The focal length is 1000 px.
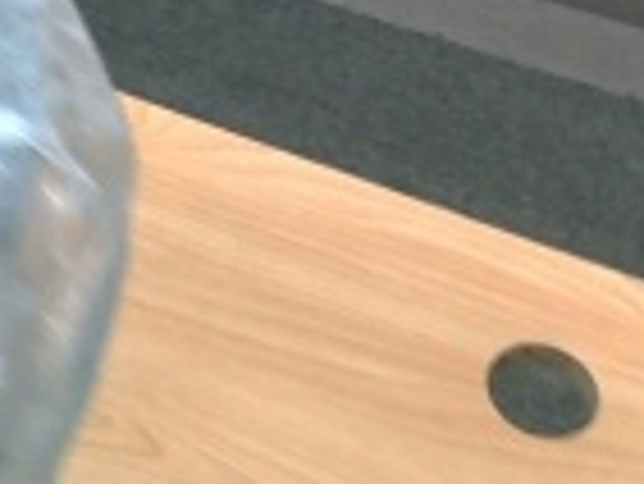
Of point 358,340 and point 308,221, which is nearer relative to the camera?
point 358,340

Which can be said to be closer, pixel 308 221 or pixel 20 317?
pixel 20 317

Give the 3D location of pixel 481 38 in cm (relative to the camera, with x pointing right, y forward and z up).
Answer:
(27.0, 164.9, 34.3)

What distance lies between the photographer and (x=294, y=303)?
478mm

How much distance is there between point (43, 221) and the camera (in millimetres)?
147

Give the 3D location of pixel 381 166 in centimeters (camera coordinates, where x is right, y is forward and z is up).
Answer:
(8.6, 143.8, 11.1)

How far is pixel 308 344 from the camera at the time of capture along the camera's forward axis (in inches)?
18.20

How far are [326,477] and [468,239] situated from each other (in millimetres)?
152

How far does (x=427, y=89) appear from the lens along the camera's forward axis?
1.553 metres

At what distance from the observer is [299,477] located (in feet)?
1.369

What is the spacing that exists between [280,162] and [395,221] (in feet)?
0.239

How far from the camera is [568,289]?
491mm

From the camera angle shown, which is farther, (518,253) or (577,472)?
(518,253)

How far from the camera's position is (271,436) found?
429 millimetres

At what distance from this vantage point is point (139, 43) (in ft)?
5.254

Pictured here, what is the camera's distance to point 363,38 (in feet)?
5.367

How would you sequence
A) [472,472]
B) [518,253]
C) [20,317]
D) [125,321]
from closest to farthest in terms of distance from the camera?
1. [20,317]
2. [472,472]
3. [125,321]
4. [518,253]

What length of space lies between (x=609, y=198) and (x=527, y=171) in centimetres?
12.1

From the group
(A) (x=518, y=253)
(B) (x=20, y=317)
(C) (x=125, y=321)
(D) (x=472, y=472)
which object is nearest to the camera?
(B) (x=20, y=317)

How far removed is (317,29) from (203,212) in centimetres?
118.0

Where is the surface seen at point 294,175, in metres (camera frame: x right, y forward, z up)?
(-0.015, 0.534, 0.036)

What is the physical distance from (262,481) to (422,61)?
1.261 meters

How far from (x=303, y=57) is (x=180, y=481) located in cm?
124.5
